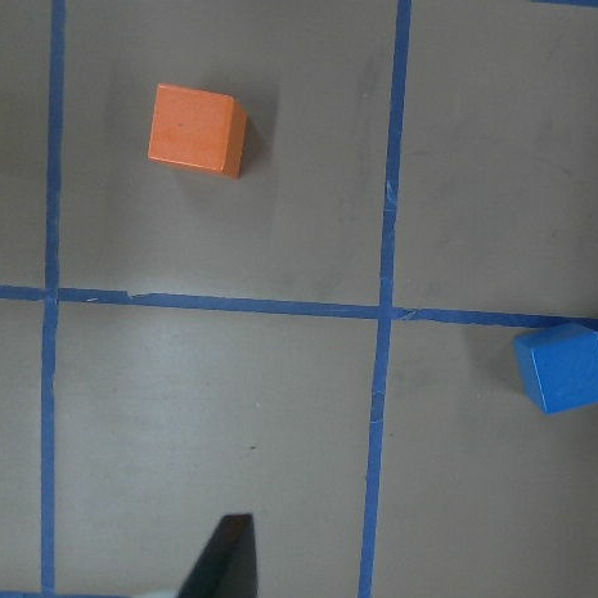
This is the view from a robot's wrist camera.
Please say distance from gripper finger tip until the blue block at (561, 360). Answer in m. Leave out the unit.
0.27
